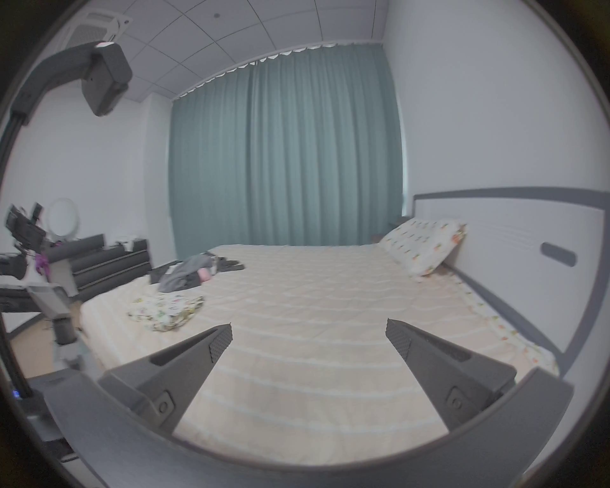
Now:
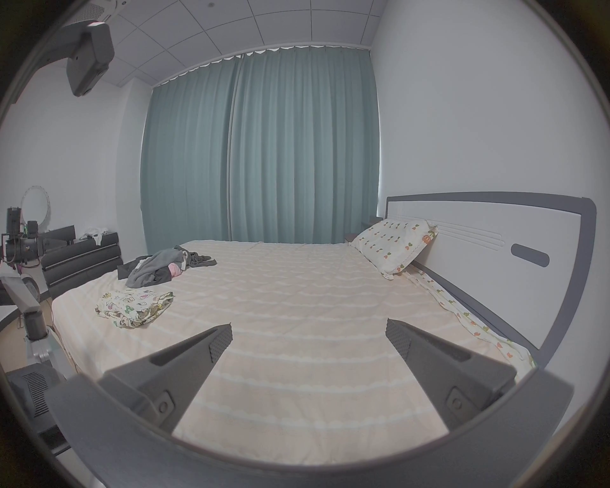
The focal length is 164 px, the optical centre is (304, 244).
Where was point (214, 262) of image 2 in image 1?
[243, 266]
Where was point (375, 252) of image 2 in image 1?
[403, 253]
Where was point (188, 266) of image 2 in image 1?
[217, 271]
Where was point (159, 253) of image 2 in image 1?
[190, 259]
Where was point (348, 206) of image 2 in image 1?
[373, 206]
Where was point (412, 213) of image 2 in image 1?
[440, 212]
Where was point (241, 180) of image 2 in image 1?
[265, 185]
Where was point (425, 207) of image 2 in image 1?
[453, 205]
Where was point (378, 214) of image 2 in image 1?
[405, 214]
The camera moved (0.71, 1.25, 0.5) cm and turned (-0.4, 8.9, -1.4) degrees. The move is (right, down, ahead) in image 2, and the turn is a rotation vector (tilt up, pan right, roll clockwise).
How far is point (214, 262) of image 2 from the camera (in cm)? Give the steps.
Match in image 1: (243, 266)
Lens distortion: too large to triangulate
Depth by eye ≈ 94.6 cm
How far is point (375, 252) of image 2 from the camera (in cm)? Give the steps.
Match in image 1: (403, 253)
Lens distortion: too large to triangulate
Depth by eye ≈ 96.4 cm
